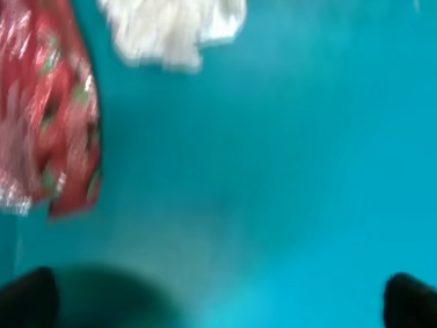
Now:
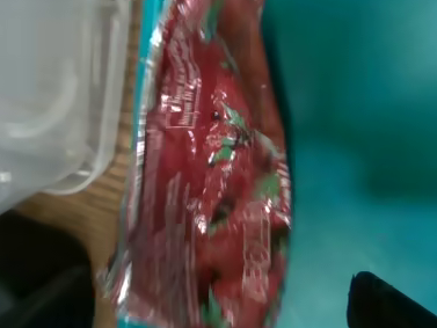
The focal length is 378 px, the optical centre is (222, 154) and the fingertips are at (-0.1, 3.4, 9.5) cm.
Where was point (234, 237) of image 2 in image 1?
[60, 129]
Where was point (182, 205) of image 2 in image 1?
[20, 105]
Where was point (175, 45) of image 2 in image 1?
out of view
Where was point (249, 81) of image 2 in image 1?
[60, 20]
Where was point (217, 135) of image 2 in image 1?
[41, 52]
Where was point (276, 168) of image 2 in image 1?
[85, 79]
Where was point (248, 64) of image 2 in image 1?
[58, 8]
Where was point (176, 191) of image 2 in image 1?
[15, 94]
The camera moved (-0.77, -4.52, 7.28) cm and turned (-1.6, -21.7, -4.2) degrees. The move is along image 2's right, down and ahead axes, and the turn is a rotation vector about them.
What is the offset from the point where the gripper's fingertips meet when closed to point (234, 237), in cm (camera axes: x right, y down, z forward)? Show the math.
In image 1: (60, 129)
Lens distortion: small
Without the rotation = (60, 129) rotated by (1.6, 21.7, 4.2) degrees = (214, 115)
Shift in y = 115 - 237 = -122 px
Pixels from centre = 115 - 154 = -39 px
Depth = (focal length * move down - pixels from centre * move ahead) / shift = (378 * (-4.52) - (-39) * 7.28) / (-122) = (-1708.56 - (-283.92)) / (-122) = -1424.64 / (-122) = 11.7 cm
Right of the camera = (x - centre x) * depth / focal length = (234 - 222) * 11.7 / 378 = 0.4 cm
Down from the camera = (y - centre y) * depth / focal length = (237 - 154) * 11.7 / 378 = 2.6 cm
From the fingertips = (right, down, depth) - fingertips = (0.4, 2.6, 11.7) - (-0.1, 3.4, 9.5) = (0.5, -0.8, 2.2) cm
Between the fingers? no
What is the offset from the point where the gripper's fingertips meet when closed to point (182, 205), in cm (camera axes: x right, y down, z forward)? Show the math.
In image 1: (20, 105)
Lens distortion: small
Without the rotation = (20, 105) rotated by (1.6, 21.7, 4.2) degrees = (183, 92)
Shift in y = 92 - 205 = -113 px
Pixels from centre = 92 - 154 = -62 px
Depth = (focal length * move down - pixels from centre * move ahead) / shift = (378 * (-4.52) - (-62) * 7.28) / (-113) = (-1708.56 - (-451.36)) / (-113) = -1257.2 / (-113) = 11.1 cm
Right of the camera = (x - centre x) * depth / focal length = (182 - 222) * 11.1 / 378 = -1.2 cm
Down from the camera = (y - centre y) * depth / focal length = (205 - 154) * 11.1 / 378 = 1.5 cm
From the fingertips = (right, down, depth) - fingertips = (-1.2, 1.5, 11.1) - (-0.1, 3.4, 9.5) = (-1.1, -1.9, 1.6) cm
Between the fingers? no
